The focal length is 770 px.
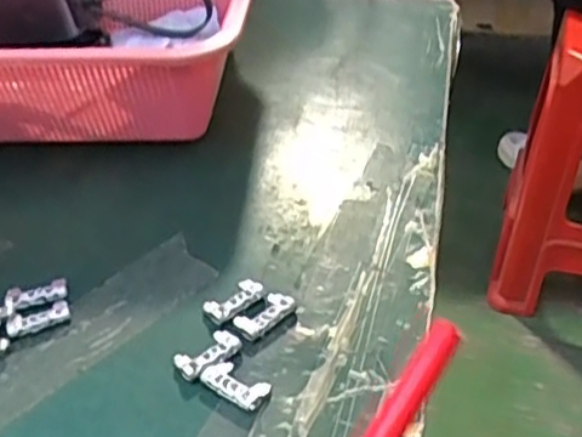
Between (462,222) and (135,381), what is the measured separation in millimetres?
1191

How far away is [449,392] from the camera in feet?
3.926

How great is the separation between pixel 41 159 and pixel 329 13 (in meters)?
0.277

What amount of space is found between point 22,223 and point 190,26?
0.672 feet

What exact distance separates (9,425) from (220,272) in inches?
4.98

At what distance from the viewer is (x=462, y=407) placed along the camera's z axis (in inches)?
46.71

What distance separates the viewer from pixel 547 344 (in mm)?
1326

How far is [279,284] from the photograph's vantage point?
0.401m

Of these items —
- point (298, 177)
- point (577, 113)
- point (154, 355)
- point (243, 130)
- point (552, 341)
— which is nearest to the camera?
point (154, 355)

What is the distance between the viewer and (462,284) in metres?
1.449

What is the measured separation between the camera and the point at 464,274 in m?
1.446

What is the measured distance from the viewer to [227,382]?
0.346m

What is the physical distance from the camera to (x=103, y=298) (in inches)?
15.81

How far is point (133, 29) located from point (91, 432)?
33.2cm

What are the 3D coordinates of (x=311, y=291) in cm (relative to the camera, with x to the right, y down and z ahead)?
(1.0, 3.8, 39.8)

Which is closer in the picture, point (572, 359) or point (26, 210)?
point (26, 210)

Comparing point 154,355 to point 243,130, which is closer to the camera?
point 154,355

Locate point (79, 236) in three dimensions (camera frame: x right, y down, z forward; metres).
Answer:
(-0.120, 0.010, 0.442)

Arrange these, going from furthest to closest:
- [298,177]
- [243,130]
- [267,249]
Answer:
1. [243,130]
2. [298,177]
3. [267,249]

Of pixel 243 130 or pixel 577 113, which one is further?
pixel 577 113

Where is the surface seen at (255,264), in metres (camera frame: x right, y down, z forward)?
(-0.019, 0.024, 0.417)

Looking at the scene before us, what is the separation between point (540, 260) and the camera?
1318 millimetres

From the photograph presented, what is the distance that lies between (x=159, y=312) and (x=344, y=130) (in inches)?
7.33
